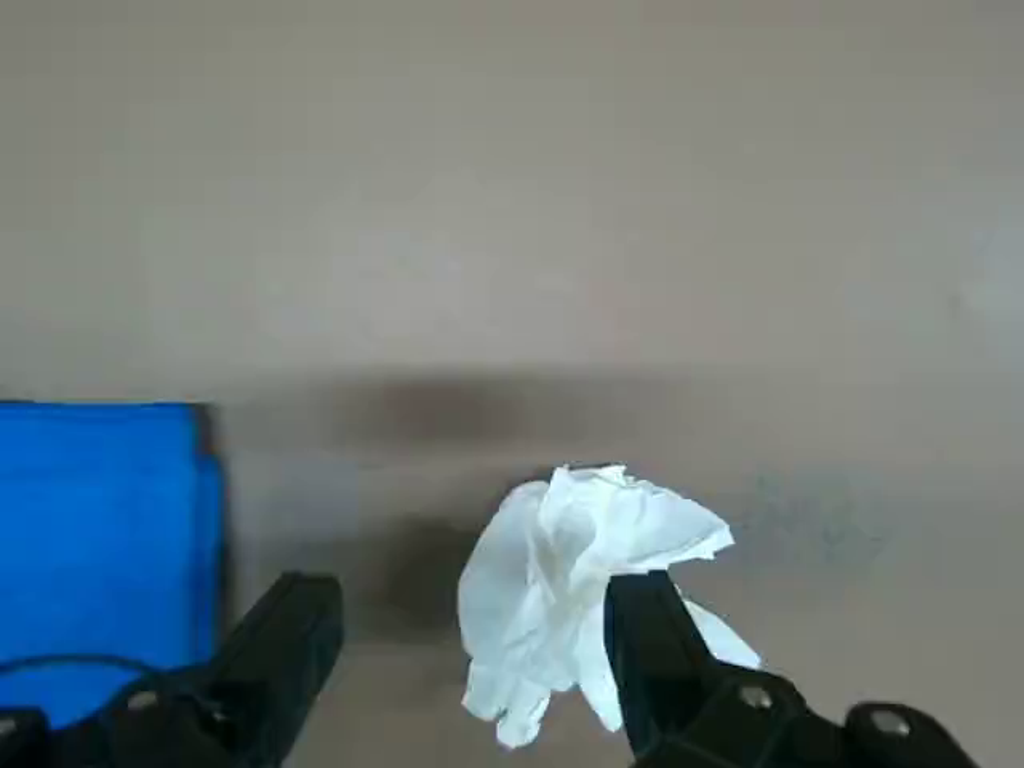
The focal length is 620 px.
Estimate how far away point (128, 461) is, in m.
0.221
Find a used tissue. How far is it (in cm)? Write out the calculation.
Location: (570, 532)
Opposite edges: (496, 720), (642, 481)
Apparent size = √((642 − 496)² + (720 − 481)²) = 280 px
Real size ≈ 10.5 cm
Depth = focal length × real size ÷ apparent size = 620 × 10.5 ÷ 280 = 23.2 cm
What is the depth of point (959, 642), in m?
0.288
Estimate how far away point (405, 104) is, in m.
0.243
